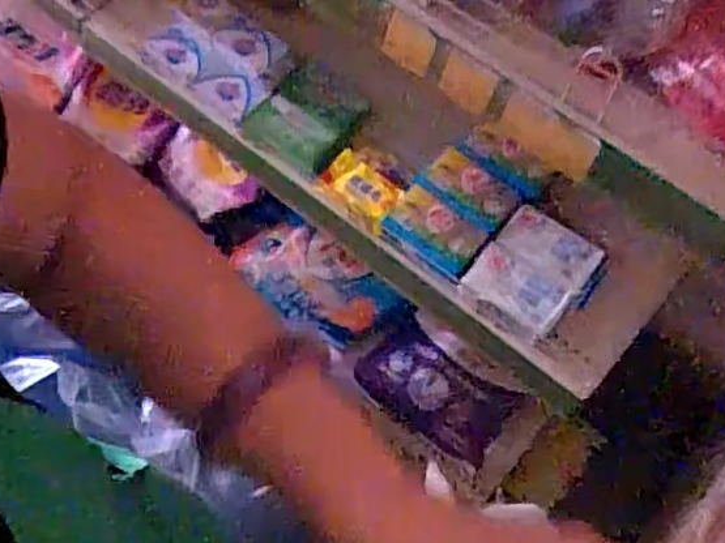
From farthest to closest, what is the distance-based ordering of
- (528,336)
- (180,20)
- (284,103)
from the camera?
(180,20), (284,103), (528,336)

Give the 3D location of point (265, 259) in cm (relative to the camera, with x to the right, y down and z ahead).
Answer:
(-16.0, -2.0, 125.1)

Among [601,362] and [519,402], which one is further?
[519,402]

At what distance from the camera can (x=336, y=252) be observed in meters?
1.210

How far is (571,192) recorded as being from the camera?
0.926 m

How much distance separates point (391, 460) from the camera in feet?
4.087

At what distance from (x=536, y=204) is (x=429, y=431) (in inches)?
17.65

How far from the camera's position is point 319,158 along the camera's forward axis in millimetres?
1054

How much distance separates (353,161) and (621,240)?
0.357 m

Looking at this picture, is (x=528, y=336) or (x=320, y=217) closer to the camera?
(x=528, y=336)

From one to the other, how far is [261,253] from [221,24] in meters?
0.367

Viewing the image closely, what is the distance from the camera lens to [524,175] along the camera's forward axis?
37.07 inches

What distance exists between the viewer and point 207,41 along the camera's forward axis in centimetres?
108.0

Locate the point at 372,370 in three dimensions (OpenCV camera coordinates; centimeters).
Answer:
(1.7, 15.9, 122.6)

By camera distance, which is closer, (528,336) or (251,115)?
(528,336)

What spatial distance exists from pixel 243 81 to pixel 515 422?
65.2 centimetres

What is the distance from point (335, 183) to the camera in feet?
3.300

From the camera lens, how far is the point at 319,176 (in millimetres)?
1046

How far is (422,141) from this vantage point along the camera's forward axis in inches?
38.09

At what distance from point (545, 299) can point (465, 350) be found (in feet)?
1.011

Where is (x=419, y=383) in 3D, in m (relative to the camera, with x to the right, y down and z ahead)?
(0.091, 0.176, 1.200)

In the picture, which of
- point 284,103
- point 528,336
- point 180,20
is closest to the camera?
point 528,336

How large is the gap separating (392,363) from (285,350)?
19.5 centimetres
